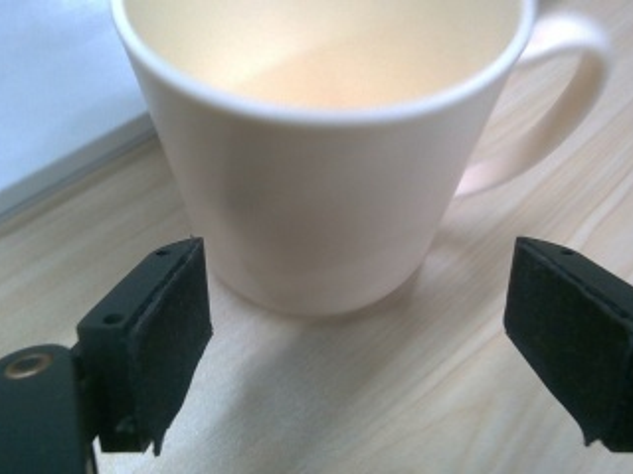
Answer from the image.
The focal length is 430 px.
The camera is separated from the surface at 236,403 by 13 cm.
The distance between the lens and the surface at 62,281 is 15 cm.
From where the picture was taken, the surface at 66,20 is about 19 cm away.
